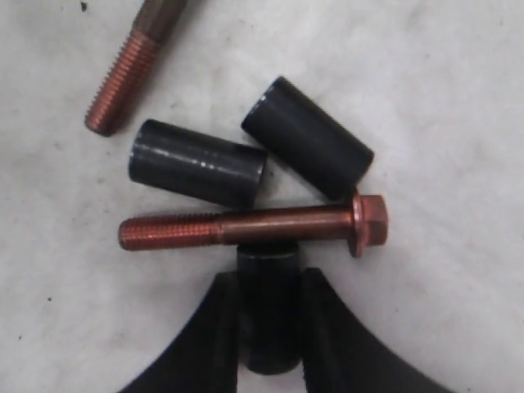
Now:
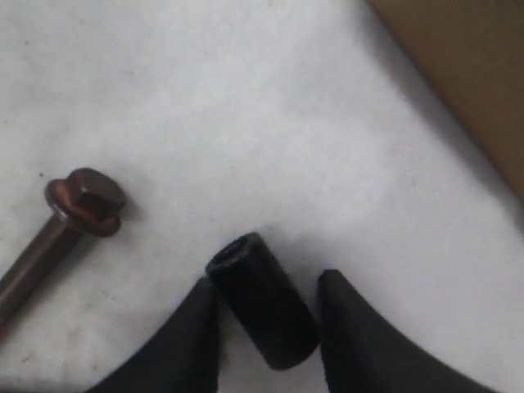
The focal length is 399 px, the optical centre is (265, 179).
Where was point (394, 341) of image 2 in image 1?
on the gripper
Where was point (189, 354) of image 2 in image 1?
on the gripper
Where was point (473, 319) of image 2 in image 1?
out of view
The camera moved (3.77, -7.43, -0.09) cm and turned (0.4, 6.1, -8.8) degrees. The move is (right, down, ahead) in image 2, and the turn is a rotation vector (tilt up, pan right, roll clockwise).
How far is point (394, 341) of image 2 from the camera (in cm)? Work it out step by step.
Match in image 1: it moves with the camera, so can't triangulate
Depth ≈ 8.0 cm
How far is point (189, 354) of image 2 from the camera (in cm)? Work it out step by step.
Match in image 1: it moves with the camera, so can't triangulate
Depth ≈ 7.7 cm
